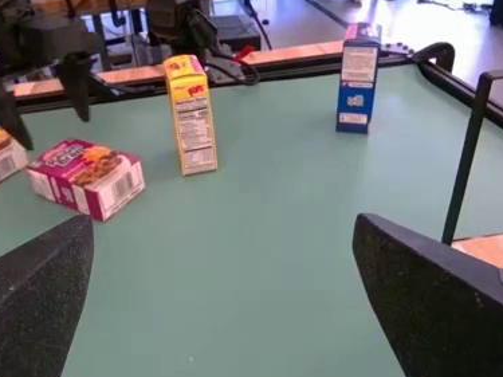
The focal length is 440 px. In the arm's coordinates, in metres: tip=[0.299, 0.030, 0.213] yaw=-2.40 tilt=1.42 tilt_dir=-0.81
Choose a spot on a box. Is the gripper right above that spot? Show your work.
Box: at (86, 177)
Spot straight below the gripper: below the picture
Offset right in the picture ≈ -0.146 m
Offset up in the picture ≈ 0.316 m
Picture right, in the arm's axes = (cos(yaw), sin(yaw)) = (cos(-2.40), sin(-2.40)) = (-0.737, -0.675)
Picture up, in the arm's axes = (-sin(yaw), cos(yaw)) = (0.675, -0.737)
Move = offset right × picture right + offset up × picture up = -0.146 × (-0.737, -0.675) + 0.316 × (0.675, -0.737) = (0.321, -0.134) m
Goal = tip + move = (0.299, 0.030) + (0.321, -0.134) = (0.620, -0.104) m
Distance to move = √(0.321² + (-0.134)²) = 0.348 m
Lined up (within 0.02 m)? 0.348 ≥ 0.02, so no
